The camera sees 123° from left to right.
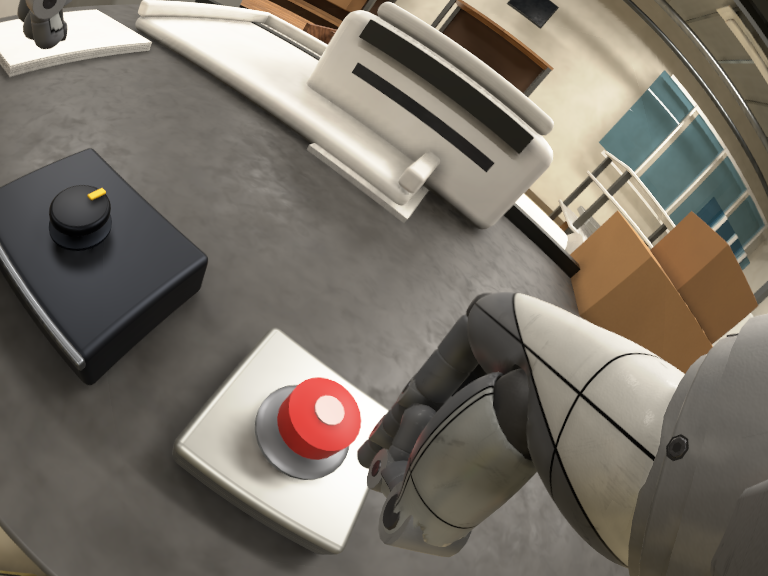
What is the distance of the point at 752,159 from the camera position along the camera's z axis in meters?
3.194

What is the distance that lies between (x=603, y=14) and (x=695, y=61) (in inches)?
71.90

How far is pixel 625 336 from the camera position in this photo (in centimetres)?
92.2

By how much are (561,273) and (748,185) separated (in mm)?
6825

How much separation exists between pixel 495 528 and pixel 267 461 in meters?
0.291

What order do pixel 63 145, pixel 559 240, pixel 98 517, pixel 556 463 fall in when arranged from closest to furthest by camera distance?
pixel 556 463
pixel 98 517
pixel 63 145
pixel 559 240

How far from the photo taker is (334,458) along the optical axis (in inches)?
10.09

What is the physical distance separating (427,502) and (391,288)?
1.458 ft

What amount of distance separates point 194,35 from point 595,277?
1327mm

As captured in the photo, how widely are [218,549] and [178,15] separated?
117.4 cm

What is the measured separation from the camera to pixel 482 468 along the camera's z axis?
0.249 feet

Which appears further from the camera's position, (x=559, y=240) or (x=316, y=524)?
(x=559, y=240)

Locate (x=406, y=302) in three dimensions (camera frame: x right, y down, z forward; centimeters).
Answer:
(3.3, 2.1, 52.3)

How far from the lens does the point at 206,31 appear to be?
2.336ft

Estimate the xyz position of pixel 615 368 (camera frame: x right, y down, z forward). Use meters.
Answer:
(0.045, 0.016, 0.059)

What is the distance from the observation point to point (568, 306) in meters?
0.936

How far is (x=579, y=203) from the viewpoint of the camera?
5.644m

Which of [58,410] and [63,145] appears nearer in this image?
[58,410]

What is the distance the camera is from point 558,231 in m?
2.755

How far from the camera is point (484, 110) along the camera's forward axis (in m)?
0.670

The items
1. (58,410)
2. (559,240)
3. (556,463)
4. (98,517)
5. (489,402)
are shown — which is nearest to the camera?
(556,463)

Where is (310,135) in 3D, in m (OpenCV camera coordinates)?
(-0.145, -0.301, 0.655)
